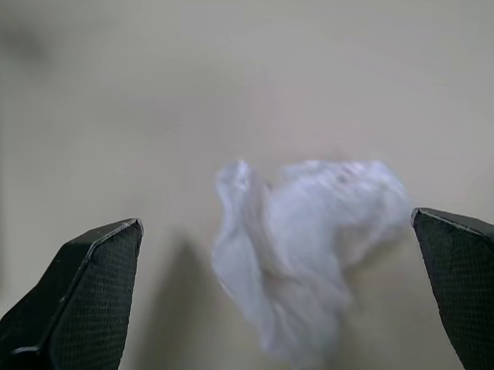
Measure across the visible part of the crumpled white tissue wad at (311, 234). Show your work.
Actual size ~ 6.1 cm
Edge pixels: (309, 368), (313, 161)
Apparent size = sqrt((313 - 309)**2 + (368 - 161)**2) = 207 px
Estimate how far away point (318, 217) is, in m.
0.103
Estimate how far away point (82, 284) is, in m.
0.065
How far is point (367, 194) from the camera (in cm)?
11.3
